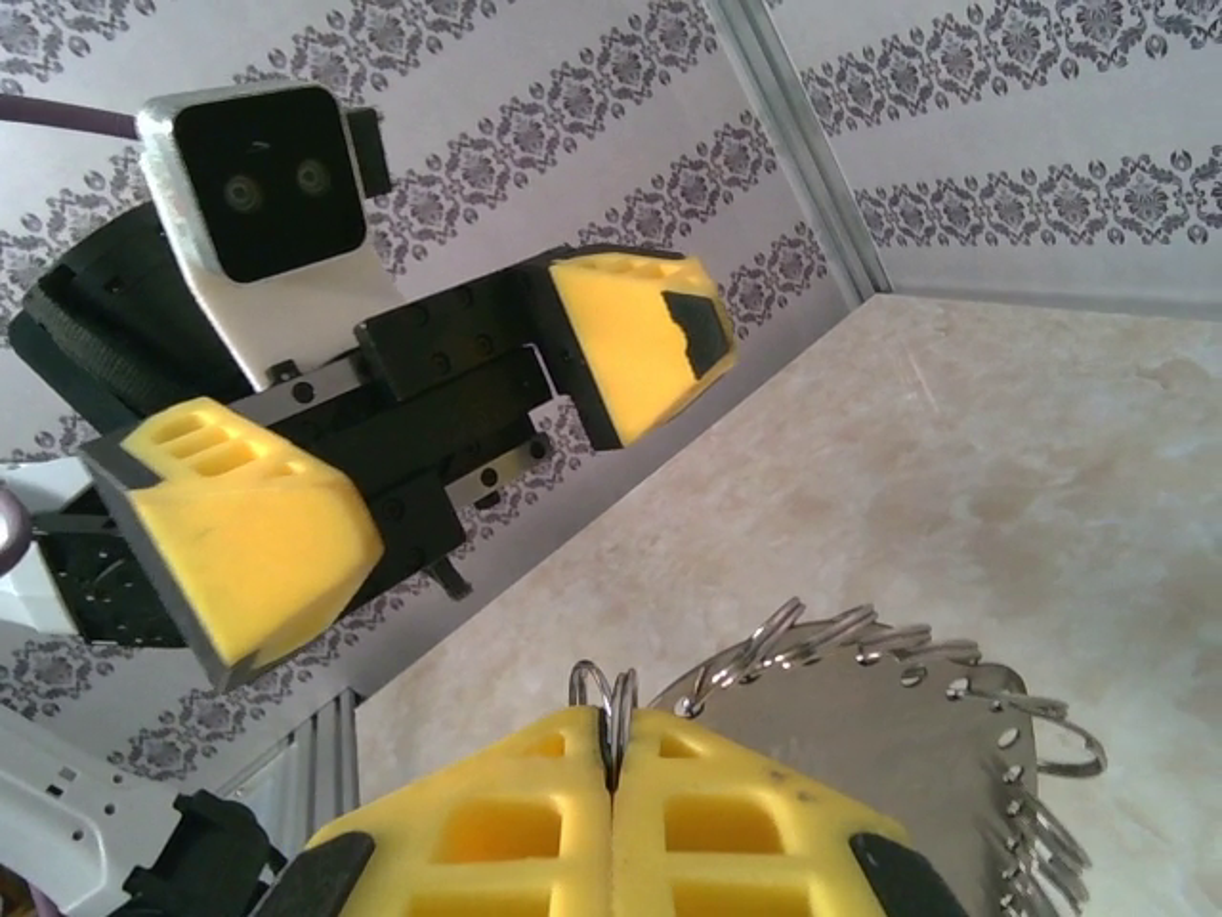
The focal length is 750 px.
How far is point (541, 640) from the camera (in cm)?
66.0
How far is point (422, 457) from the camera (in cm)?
21.3
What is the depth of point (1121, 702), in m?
0.347
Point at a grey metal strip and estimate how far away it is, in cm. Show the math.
Position in the image: (749, 33)
Edge pixels: (779, 155), (823, 134)
Size in the image = √((823 − 779)² + (155 − 134)²) = 49 px
Real size ≈ 4.9 cm
Depth = focal length × real size / size in the image = 750 × 4.9 / 49 = 75.0 cm
